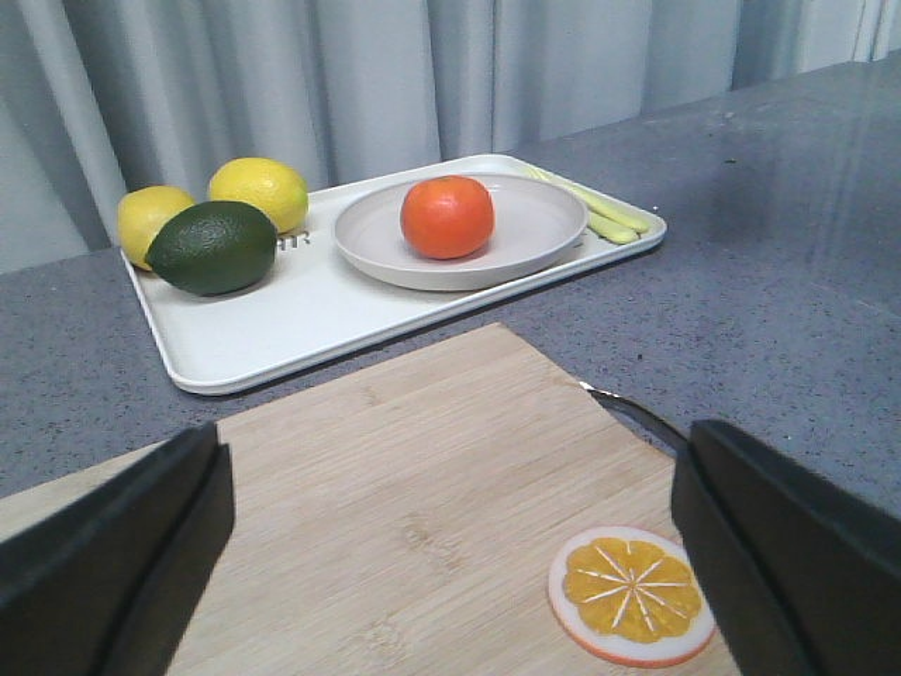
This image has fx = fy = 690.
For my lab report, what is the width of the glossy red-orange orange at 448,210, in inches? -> The glossy red-orange orange at 448,210: about 2.6 in.
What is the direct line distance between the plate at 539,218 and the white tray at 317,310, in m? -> About 0.220 m apart.
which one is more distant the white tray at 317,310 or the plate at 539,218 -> the plate
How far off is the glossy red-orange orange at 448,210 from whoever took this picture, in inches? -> It's about 19.1 in away.
